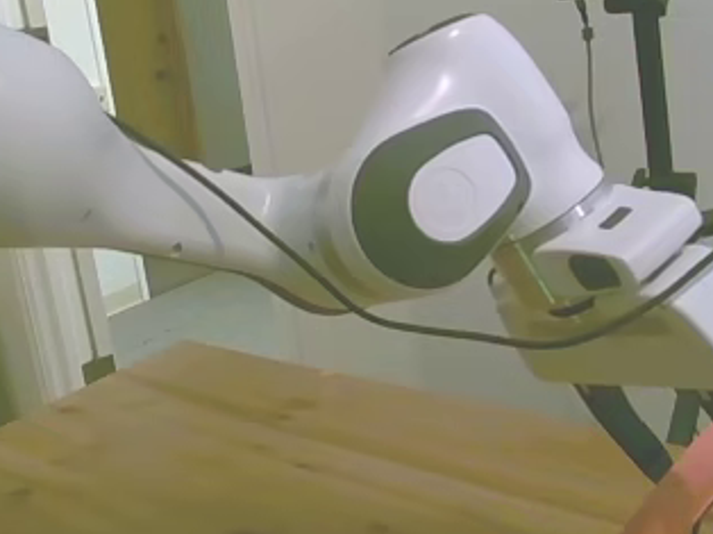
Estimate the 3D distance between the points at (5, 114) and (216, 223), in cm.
18.2
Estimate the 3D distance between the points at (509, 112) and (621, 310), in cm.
13.5
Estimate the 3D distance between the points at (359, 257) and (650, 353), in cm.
18.8
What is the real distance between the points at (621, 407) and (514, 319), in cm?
9.2
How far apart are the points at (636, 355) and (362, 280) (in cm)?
17.9
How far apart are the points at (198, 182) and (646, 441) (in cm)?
35.2
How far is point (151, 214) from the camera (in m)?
0.51
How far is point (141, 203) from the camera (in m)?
0.51
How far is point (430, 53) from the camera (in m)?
0.50
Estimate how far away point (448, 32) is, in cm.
49.9
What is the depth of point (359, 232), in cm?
45.9
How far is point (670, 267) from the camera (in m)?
0.48
